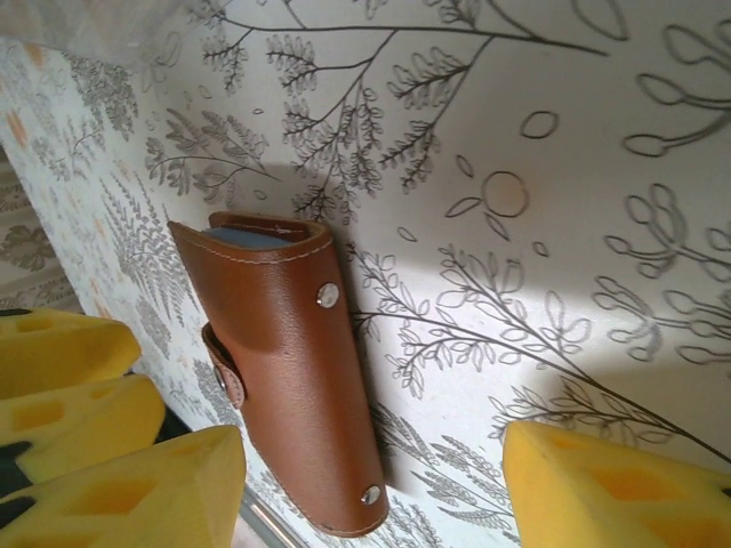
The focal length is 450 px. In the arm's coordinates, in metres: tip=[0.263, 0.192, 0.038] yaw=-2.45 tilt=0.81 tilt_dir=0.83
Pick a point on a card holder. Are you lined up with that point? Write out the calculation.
Card holder: pixel (287, 378)
Where the gripper would land, going straight down: (457, 374)
Gap right in the picture: about -0.038 m
Gap up in the picture: about -0.010 m
Picture right, in the arm's axes = (cos(yaw), sin(yaw)) = (cos(-2.45), sin(-2.45)) = (-0.770, -0.638)
Picture up, in the arm's axes = (-sin(yaw), cos(yaw)) = (0.638, -0.770)
Move = gap right * picture right + gap up * picture up = -0.038 * (-0.770, -0.638) + (-0.010) * (0.638, -0.770) = (0.023, 0.032) m
Target = tip + move = (0.263, 0.192) + (0.023, 0.032) = (0.286, 0.224) m
Length of the move = sqrt(0.023^2 + 0.032^2) = 0.039 m
Lined up (within 0.02 m)? 0.039 >= 0.02, so no
